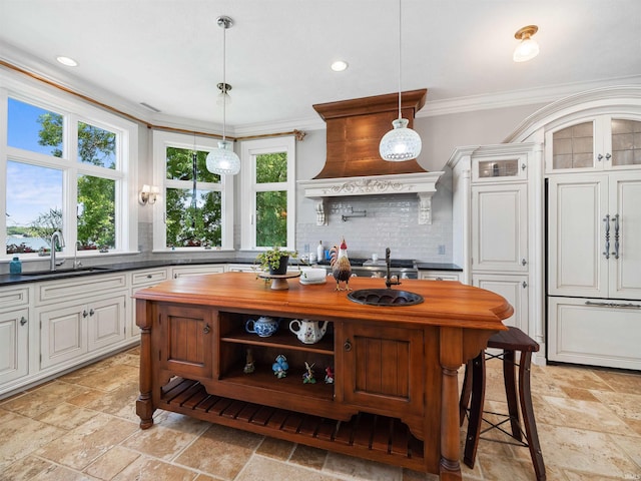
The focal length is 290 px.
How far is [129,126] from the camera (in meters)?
3.85

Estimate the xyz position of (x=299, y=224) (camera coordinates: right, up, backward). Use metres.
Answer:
(-0.31, 0.24, -4.37)

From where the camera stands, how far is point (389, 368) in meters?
1.44

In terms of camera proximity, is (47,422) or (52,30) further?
(52,30)

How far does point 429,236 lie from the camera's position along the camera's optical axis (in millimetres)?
3801

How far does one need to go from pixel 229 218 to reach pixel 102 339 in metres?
2.28

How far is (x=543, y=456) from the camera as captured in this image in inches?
65.7

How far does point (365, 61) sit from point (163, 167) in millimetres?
3145

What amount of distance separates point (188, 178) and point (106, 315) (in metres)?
2.27

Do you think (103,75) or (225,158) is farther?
(103,75)

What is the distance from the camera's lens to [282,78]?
3195 millimetres

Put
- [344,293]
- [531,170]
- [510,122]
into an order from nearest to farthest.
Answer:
[344,293], [531,170], [510,122]

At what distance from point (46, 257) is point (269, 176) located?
286cm

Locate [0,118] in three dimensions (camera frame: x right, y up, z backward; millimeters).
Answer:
(-2927, 1113, -2629)

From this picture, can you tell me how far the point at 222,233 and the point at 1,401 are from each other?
2853 mm

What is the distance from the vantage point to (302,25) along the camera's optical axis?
2383mm

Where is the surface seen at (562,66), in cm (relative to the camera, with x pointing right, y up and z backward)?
(248, 178, -294)

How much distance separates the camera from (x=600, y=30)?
2420 mm

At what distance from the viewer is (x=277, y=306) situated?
1528mm

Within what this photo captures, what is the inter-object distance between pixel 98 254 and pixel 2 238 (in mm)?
910

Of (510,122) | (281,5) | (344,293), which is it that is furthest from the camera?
(510,122)

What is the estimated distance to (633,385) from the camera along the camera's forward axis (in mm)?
2441

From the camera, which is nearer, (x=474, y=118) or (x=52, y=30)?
(x=52, y=30)
